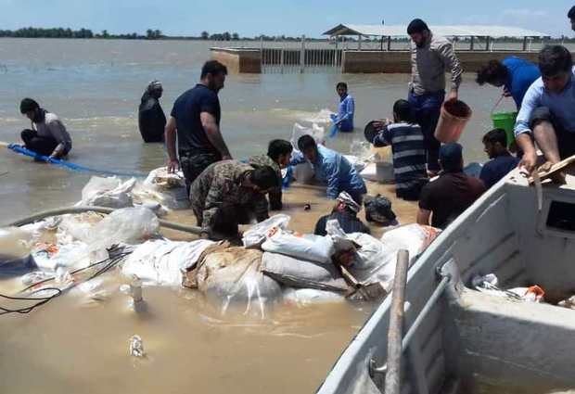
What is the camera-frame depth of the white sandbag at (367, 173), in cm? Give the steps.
Edge pixels: (371, 162), (371, 180)
Actual span parallel to the image plane ≈ 22.0 cm
Span in pixels = 180 − 162 = 18 px
Focal length ≈ 550 px
Distance = focal length × actual span / span in pixels = 550 × 22.0 / 18 = 672.2 cm
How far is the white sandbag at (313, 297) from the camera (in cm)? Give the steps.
Edge pixels: (282, 297), (344, 297)
Actual span parallel to the image plane ≈ 39.7 cm
Span in pixels = 344 − 282 = 62 px
Distance = focal length × actual span / span in pixels = 550 × 39.7 / 62 = 352.2 cm
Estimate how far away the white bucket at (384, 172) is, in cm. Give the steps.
Edge pixels: (384, 161), (384, 183)
Actual span parallel to the image plane ≈ 26.3 cm
Span in pixels = 183 − 161 = 22 px
Distance = focal length × actual span / span in pixels = 550 × 26.3 / 22 = 657.5 cm
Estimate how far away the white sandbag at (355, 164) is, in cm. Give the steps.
Edge pixels: (344, 154), (361, 172)
Actual span parallel to the image plane ≈ 31.0 cm
Span in pixels = √((361 − 344)² + (172 − 154)²) = 25 px
Distance = focal length × actual span / span in pixels = 550 × 31.0 / 25 = 682.0 cm
